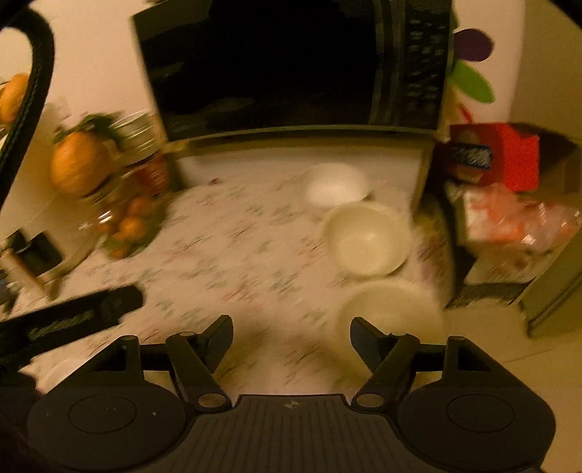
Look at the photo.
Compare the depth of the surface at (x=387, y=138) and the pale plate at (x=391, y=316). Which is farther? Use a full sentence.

Between the surface at (x=387, y=138) and the pale plate at (x=391, y=316), the greater distance from the camera belongs to the surface at (x=387, y=138).

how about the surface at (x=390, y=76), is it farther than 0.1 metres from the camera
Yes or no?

yes

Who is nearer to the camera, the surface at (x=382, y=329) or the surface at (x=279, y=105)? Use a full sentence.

Of the surface at (x=382, y=329) and the surface at (x=279, y=105), the shallower in depth is the surface at (x=382, y=329).

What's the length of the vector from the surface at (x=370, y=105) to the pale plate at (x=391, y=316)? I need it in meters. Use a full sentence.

In the real scene, the surface at (x=370, y=105) and the pale plate at (x=391, y=316) are separated by 0.282 metres, point to point.

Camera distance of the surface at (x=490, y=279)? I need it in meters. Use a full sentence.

By my estimate, the surface at (x=490, y=279) is 0.502 metres from the camera.

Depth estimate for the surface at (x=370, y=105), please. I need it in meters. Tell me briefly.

The depth of the surface at (x=370, y=105) is 0.323 metres.

